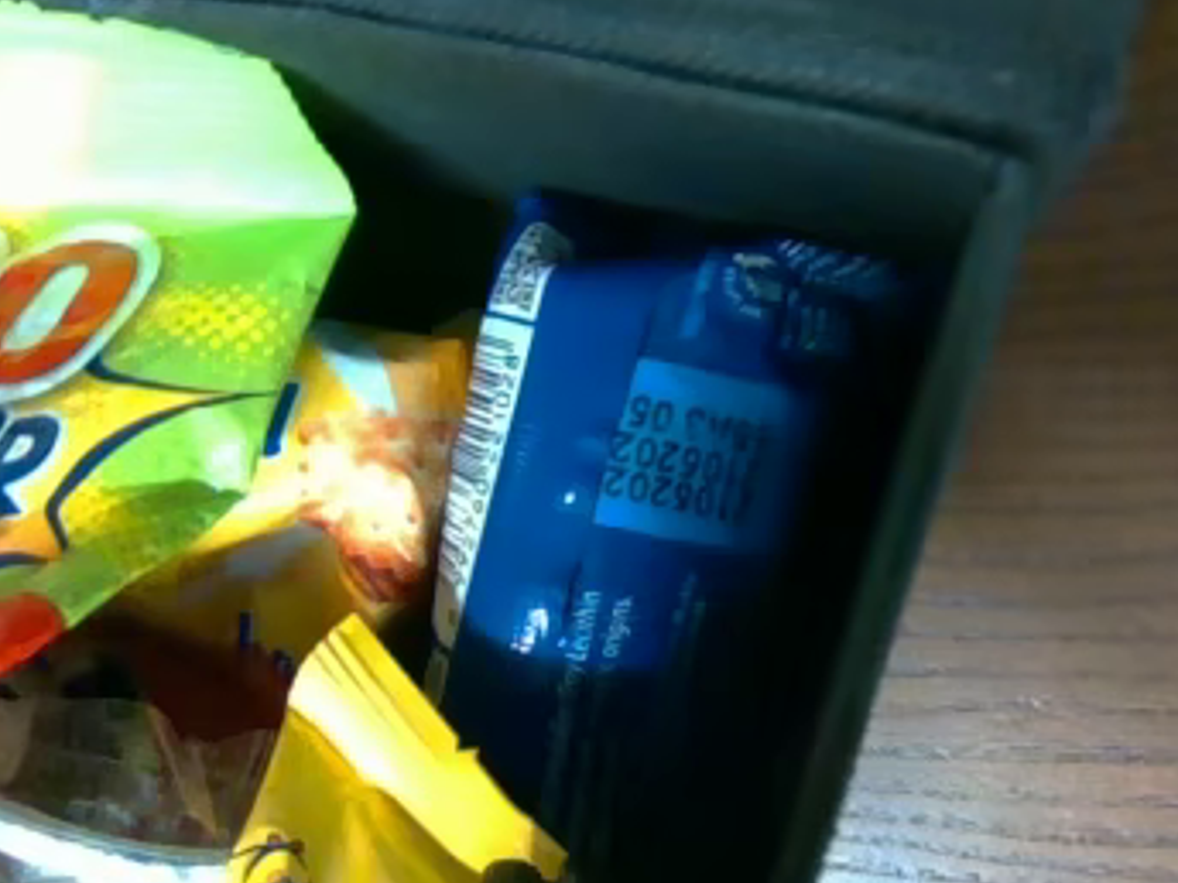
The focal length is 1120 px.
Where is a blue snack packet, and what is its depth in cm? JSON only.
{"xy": [672, 337], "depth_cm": 10.4}
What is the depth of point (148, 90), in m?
0.112
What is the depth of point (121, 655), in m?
0.119
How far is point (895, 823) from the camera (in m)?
0.151
